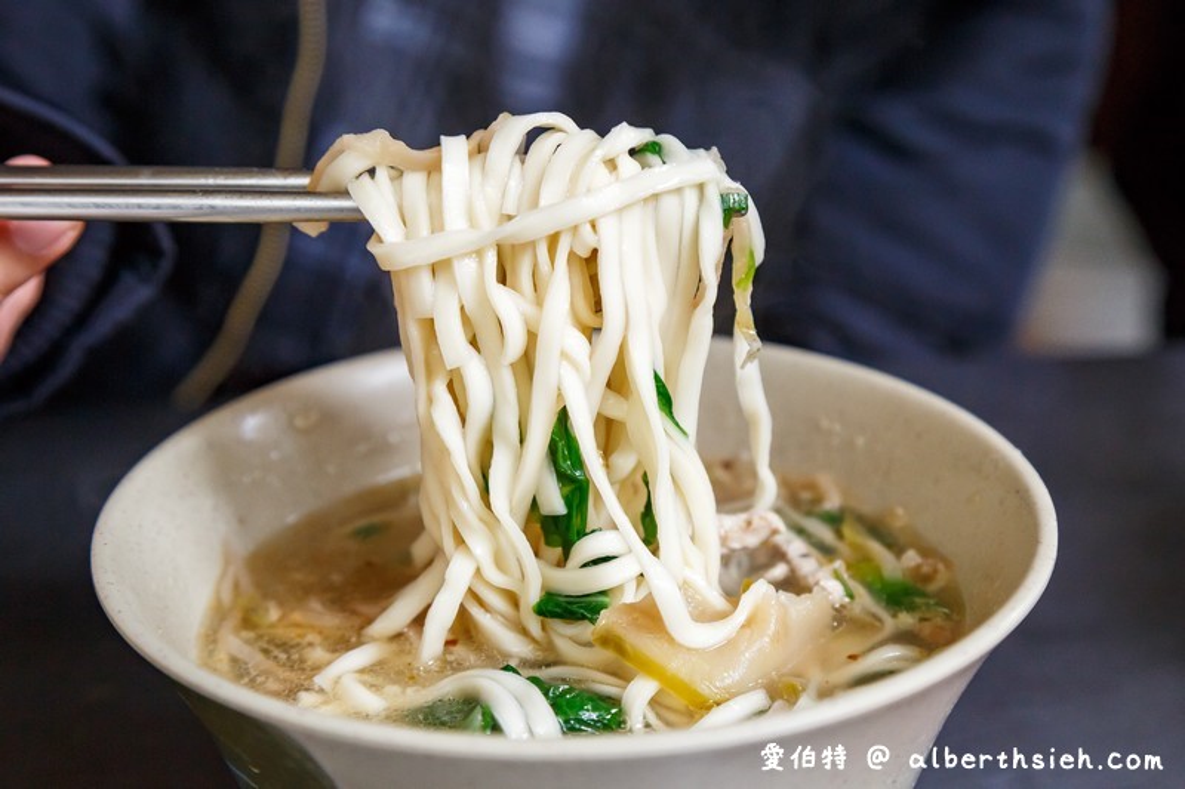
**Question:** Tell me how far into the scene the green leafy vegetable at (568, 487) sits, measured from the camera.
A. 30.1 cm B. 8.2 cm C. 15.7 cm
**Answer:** A.

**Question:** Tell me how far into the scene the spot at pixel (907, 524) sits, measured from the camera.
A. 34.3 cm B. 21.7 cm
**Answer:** A.

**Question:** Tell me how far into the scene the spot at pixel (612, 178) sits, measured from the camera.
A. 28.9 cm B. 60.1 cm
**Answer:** A.

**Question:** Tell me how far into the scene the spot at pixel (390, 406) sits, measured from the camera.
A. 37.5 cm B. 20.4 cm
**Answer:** A.

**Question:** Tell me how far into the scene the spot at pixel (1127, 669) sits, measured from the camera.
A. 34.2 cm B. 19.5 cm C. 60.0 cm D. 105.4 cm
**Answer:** A.

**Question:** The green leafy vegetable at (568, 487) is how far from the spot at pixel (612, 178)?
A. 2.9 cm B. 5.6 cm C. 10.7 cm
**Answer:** B.

